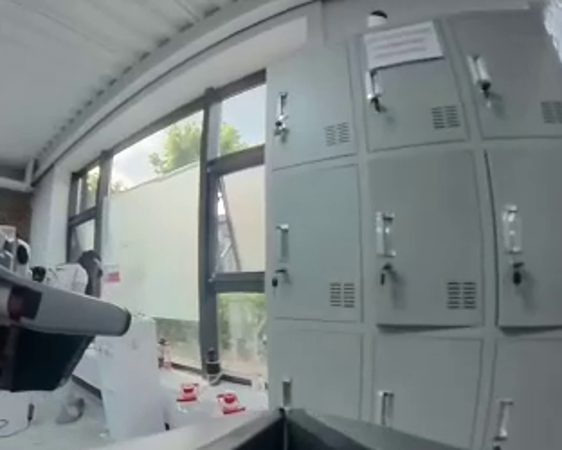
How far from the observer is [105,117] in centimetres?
245.6

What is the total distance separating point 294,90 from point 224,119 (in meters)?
1.421

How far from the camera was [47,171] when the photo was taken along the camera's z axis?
3205 mm

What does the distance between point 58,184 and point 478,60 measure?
425.7 cm

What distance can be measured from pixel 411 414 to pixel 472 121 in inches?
29.64

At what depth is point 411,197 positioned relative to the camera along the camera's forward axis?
24.91 inches

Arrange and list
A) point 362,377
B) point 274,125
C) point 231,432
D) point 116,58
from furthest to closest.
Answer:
point 116,58 > point 274,125 > point 362,377 > point 231,432

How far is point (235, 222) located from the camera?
6.301 feet

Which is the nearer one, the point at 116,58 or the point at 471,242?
the point at 471,242

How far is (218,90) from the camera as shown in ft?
7.097

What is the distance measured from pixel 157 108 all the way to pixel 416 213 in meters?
2.467

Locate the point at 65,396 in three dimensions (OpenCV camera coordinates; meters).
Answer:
(-1.994, 1.463, 1.774)

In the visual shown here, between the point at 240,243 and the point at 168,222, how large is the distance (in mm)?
755

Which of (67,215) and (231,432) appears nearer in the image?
(231,432)

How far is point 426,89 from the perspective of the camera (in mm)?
666

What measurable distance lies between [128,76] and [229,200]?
151.2 centimetres

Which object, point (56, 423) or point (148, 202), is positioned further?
point (148, 202)

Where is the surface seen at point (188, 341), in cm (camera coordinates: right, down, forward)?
(-73.4, 88.6, 192.3)

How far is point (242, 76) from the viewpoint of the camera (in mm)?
2039

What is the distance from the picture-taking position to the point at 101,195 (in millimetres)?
2804

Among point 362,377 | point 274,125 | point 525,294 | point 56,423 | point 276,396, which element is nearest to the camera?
point 525,294

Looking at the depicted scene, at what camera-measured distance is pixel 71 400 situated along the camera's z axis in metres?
1.692

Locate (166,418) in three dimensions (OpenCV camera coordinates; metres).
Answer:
(-0.768, 1.231, 1.413)
